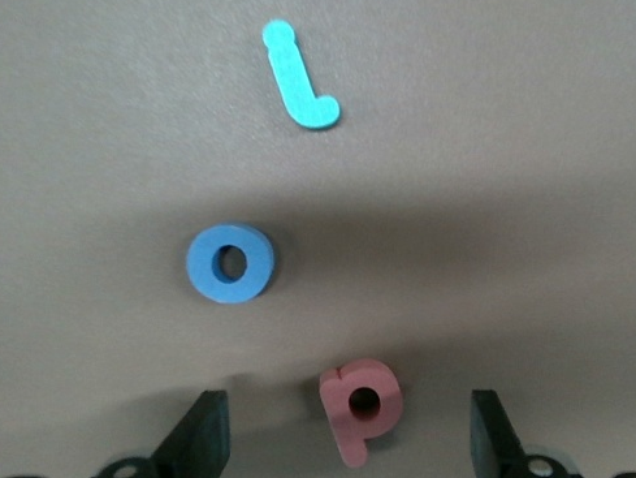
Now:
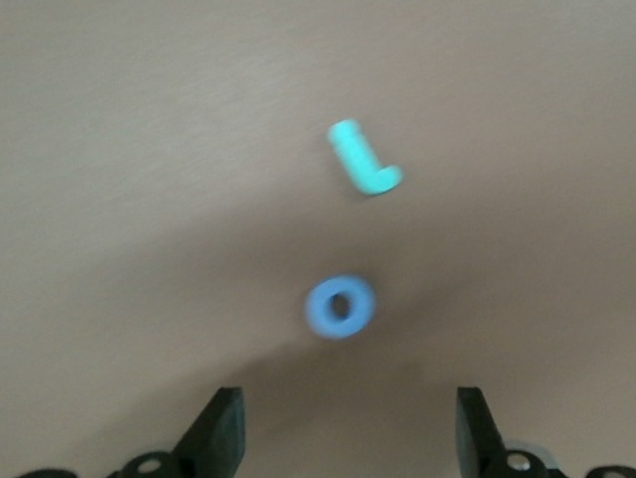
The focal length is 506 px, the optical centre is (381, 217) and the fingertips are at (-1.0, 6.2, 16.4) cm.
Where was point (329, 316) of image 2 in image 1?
[217, 273]
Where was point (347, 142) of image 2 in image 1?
[278, 50]
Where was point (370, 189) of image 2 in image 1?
[302, 120]
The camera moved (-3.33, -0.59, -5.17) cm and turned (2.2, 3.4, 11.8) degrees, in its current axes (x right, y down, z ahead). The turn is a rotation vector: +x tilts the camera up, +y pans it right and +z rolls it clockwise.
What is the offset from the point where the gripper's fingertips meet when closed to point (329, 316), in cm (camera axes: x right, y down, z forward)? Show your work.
Match in image 1: (217, 273)
Lens distortion: small
With the camera's turn undone = (217, 273) rotated by (-2.2, -3.4, -11.8) degrees = (200, 330)
Parallax in x = 200 - 329 = -129 px
Pixels from centre = 200 - 381 = -181 px
Depth = (focal length * move right - pixels from centre * move ahead) / parallax = (506 * (-3.33) - (-181) * (-5.17)) / (-129) = (-1684.98 - 935.77) / (-129) = -2620.75 / (-129) = 20.3 cm
Right of the camera = (x - centre x) * depth / focal length = (329 - 381) * 20.3 / 506 = -2.1 cm
Down from the camera = (y - centre y) * depth / focal length = (316 - 217) * 20.3 / 506 = 4.0 cm
Offset = (right, down, depth) - fingertips = (-2.1, 4.0, 20.3) - (-1.0, 6.2, 16.4) = (-1.1, -2.2, 3.9) cm
Between the fingers? no
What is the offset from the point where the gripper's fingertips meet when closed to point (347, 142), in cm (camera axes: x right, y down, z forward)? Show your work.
Match in image 1: (278, 50)
Lens distortion: small
With the camera's turn undone = (278, 50) rotated by (-2.2, -3.4, -11.8) degrees = (217, 96)
Parallax in x = 217 - 347 = -130 px
Pixels from centre = 217 - 381 = -164 px
Depth = (focal length * move right - pixels from centre * move ahead) / parallax = (506 * (-3.33) - (-164) * (-5.17)) / (-130) = (-1684.98 - 847.88) / (-130) = -2532.86 / (-130) = 19.5 cm
Right of the camera = (x - centre x) * depth / focal length = (347 - 381) * 19.5 / 506 = -1.3 cm
Down from the camera = (y - centre y) * depth / focal length = (142 - 217) * 19.5 / 506 = -2.9 cm
Offset = (right, down, depth) - fingertips = (-1.3, -2.9, 19.5) - (-1.0, 6.2, 16.4) = (-0.3, -9.1, 3.1) cm
Between the fingers? no
